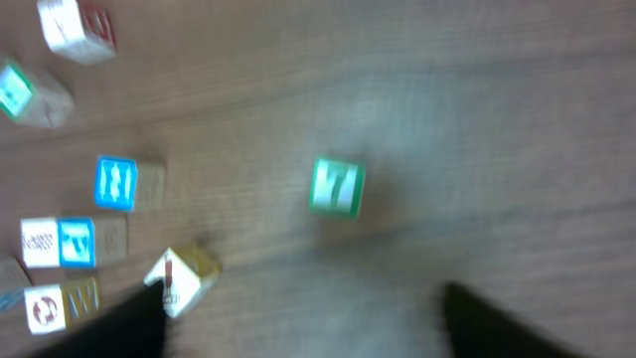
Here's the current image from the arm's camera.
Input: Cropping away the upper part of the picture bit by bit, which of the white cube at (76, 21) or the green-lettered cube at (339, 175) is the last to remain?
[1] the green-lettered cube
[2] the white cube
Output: 1
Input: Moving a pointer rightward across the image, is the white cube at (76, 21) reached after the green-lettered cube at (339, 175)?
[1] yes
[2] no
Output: 2
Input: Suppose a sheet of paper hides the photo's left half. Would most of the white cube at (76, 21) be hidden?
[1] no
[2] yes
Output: 2
